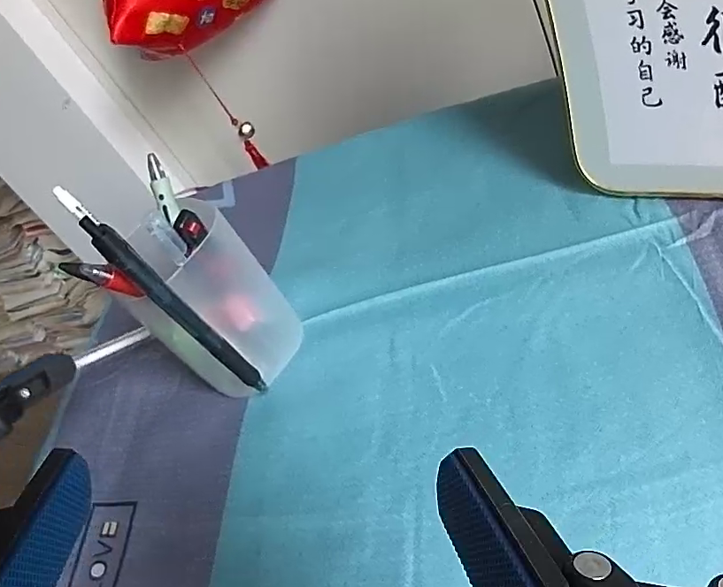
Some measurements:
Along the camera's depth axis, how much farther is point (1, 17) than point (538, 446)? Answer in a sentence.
Relative to point (538, 446), point (1, 17) is further back by 271 millimetres.
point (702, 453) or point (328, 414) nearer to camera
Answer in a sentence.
Looking at point (702, 453) and point (328, 414), what sits nearer the lens is point (702, 453).
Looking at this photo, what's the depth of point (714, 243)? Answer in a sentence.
The depth at point (714, 243) is 234 millimetres.
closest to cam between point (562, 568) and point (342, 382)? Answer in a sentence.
The nearer to the camera, of point (562, 568) and point (342, 382), is point (562, 568).
